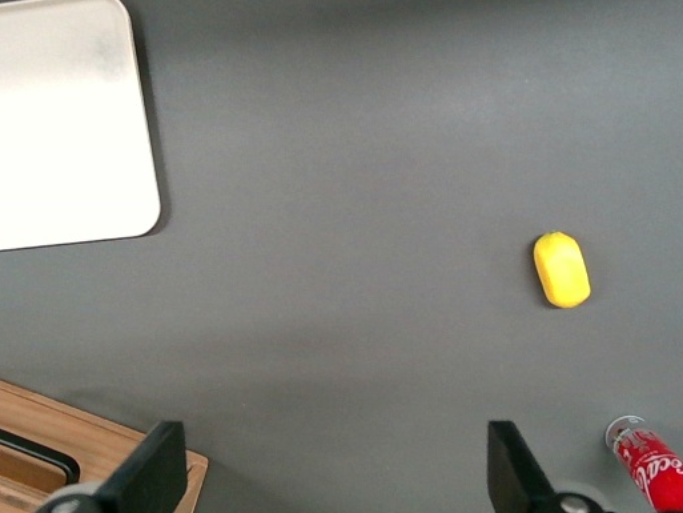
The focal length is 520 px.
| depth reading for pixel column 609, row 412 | 572 mm |
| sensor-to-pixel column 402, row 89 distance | 538 mm |
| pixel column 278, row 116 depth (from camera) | 556 mm |
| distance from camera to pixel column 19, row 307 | 623 mm |
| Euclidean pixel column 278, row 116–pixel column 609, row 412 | 499 mm |
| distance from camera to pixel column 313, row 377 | 601 mm |
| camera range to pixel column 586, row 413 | 575 mm |
